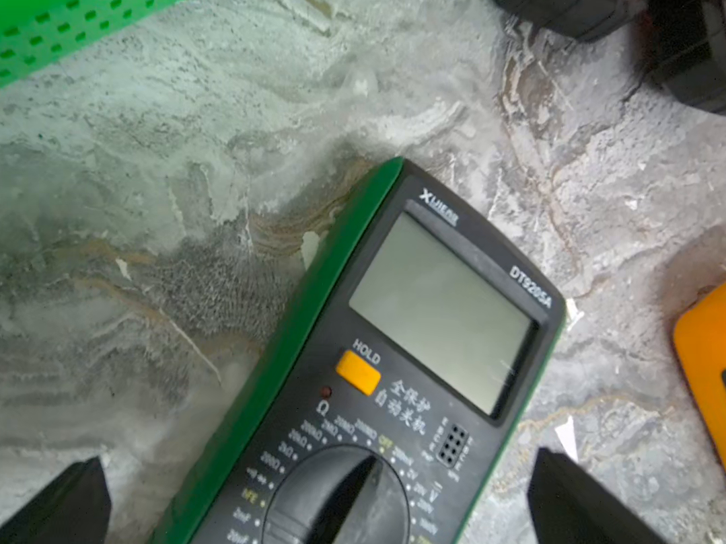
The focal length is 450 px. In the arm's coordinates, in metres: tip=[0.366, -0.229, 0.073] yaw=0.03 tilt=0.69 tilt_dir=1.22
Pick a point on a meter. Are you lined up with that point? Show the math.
Meter: pixel (318, 513)
Going straight down, the gripper lands at: (282, 428)
Offset right in the image ≈ 0.010 m
Offset up in the image ≈ -0.021 m
Image right, in the arm's axes = (cos(yaw), sin(yaw)) = (cos(0.03), sin(0.03)) = (1.000, 0.030)
Image up, in the arm's axes = (-sin(yaw), cos(yaw)) = (-0.030, 1.000)
Move = offset right * image right + offset up * image up = 0.010 * (1.000, 0.030) + (-0.021) * (-0.030, 1.000) = (0.011, -0.021) m
New position = tip + move = (0.366, -0.229) + (0.011, -0.021) = (0.377, -0.250) m
Length of the move = sqrt(0.011^2 + (-0.021)^2) = 0.024 m
Lined up (within 0.02 m)? 0.024 >= 0.02, so no
